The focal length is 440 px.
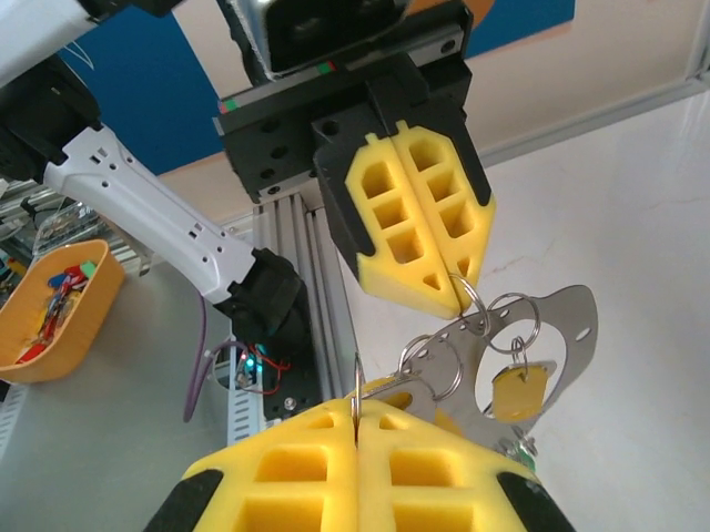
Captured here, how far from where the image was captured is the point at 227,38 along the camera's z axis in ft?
1.861

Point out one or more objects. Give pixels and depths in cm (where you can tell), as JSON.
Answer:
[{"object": "orange bin", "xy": [50, 311], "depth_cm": 73.7}, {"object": "yellow tag", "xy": [520, 390]}, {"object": "keyring", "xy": [515, 323]}]

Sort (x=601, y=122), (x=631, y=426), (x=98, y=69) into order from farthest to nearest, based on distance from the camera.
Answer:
(x=601, y=122) > (x=98, y=69) > (x=631, y=426)

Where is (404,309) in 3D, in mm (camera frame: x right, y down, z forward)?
(66, 56, 556)

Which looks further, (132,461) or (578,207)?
(578,207)

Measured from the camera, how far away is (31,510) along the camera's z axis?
520 mm

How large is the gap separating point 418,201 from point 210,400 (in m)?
0.493

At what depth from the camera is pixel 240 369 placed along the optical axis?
1.831 feet

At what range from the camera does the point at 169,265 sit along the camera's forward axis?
755 millimetres

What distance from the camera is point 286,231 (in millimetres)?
723

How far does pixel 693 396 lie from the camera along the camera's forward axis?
1.301ft

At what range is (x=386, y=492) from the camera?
0.193 feet

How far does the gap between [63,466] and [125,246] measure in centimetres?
40.8

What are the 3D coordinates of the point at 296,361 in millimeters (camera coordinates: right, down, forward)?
(-69, 117, 533)

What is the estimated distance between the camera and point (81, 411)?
1.957 ft

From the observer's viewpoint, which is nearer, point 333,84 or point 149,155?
point 333,84

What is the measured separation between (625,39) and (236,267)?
0.704 metres

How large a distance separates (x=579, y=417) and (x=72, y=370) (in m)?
0.681
